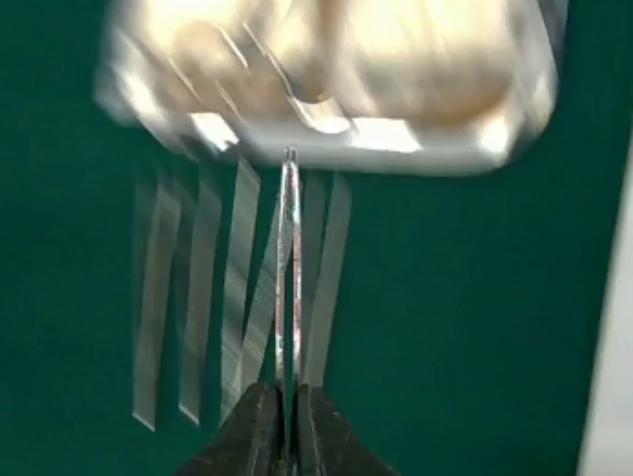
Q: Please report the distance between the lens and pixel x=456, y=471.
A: 28.2 centimetres
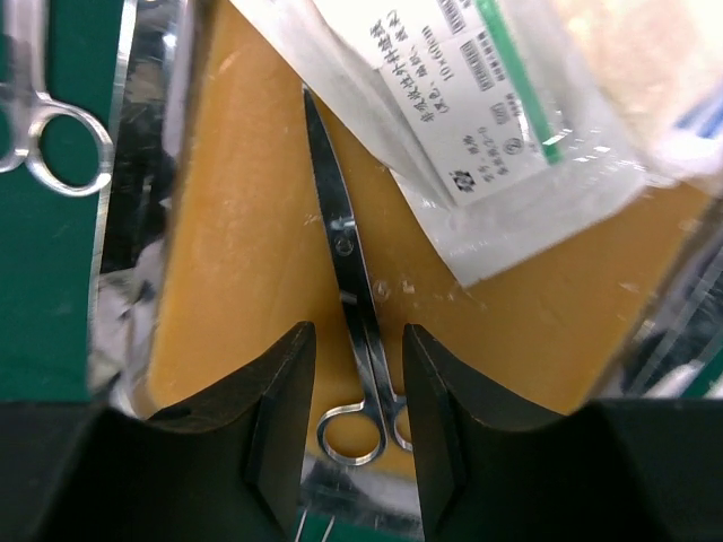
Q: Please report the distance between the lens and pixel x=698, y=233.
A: 13.5 centimetres
